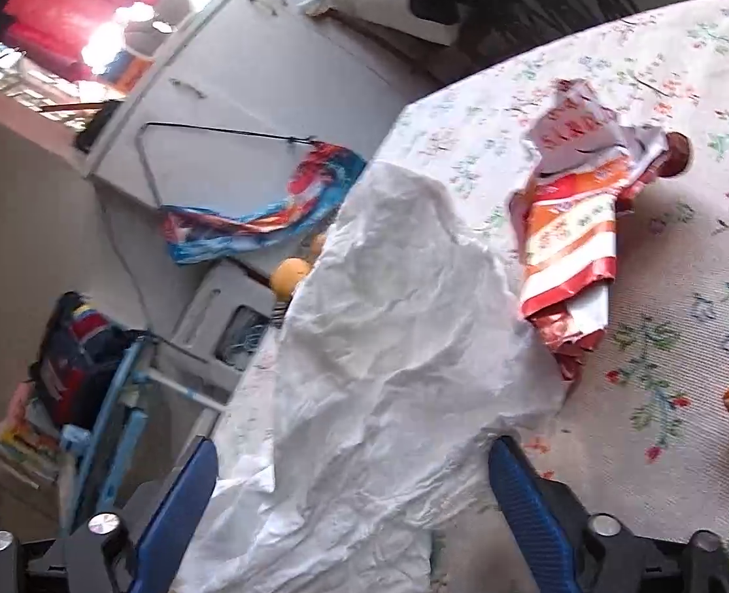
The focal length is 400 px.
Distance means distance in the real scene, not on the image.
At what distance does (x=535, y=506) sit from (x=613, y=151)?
0.440 ft

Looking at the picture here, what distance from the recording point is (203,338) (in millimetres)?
1171

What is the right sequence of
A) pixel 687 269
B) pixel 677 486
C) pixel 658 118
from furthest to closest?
pixel 658 118 → pixel 687 269 → pixel 677 486

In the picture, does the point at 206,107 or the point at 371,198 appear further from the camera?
the point at 206,107

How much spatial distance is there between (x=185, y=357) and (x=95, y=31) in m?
1.123

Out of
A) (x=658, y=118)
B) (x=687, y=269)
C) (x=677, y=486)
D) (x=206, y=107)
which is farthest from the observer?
(x=206, y=107)

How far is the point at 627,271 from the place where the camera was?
0.480ft

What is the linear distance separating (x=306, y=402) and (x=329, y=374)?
11 millimetres

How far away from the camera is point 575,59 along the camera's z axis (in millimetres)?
246

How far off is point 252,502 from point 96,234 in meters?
1.423

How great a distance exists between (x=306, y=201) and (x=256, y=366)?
81.0 cm

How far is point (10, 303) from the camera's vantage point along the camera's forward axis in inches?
41.64

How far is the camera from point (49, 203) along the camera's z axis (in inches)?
42.78

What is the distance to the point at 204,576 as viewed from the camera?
0.110 metres

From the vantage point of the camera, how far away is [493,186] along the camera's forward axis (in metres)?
0.263

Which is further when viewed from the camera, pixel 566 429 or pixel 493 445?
pixel 566 429

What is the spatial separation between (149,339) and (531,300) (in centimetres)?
117.6

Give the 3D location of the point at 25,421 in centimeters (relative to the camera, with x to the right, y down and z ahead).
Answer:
(-124.4, 42.5, 103.2)

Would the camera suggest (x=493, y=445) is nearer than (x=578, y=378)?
Yes

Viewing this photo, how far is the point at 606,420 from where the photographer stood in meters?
0.124

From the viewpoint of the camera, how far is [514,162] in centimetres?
25.7

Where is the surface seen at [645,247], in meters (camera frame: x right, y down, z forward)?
(0.121, -0.024, 0.143)

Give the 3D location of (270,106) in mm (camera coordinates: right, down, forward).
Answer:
(-289, -606, 1152)
